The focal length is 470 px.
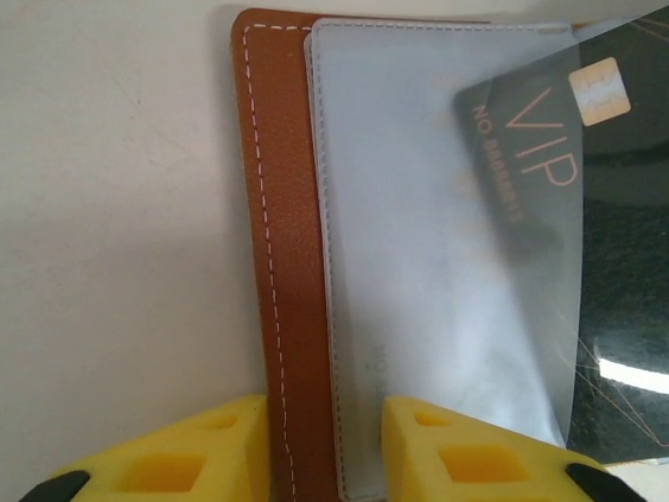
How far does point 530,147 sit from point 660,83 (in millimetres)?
30

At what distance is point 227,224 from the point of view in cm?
9.2

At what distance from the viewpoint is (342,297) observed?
0.091m

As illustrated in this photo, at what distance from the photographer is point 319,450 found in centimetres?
9.1

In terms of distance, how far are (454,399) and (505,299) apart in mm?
23

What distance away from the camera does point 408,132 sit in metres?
0.092

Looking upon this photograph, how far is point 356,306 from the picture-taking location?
0.091 meters

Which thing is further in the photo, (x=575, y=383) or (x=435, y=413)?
(x=575, y=383)

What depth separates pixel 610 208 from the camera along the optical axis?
0.326 ft

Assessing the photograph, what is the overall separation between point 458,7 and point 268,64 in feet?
0.162

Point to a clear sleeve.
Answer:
[438,258]

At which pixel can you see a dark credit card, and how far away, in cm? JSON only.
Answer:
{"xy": [634, 272], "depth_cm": 10.1}

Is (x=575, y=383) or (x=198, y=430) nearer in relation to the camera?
(x=198, y=430)

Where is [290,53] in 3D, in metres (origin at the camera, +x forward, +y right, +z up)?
(0.086, -0.008, 0.037)

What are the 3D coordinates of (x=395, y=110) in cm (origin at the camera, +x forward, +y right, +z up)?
(9.1, 1.2, 2.7)

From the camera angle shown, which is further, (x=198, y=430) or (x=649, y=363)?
(x=649, y=363)

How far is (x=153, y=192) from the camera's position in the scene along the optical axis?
0.289 ft

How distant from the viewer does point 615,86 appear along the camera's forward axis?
0.098 metres
